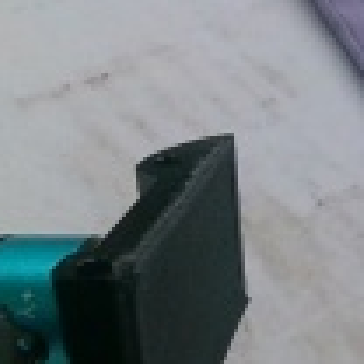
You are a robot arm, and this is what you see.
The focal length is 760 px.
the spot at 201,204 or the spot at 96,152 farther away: The spot at 96,152
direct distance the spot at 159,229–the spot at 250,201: 5 inches
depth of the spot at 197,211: 4 inches
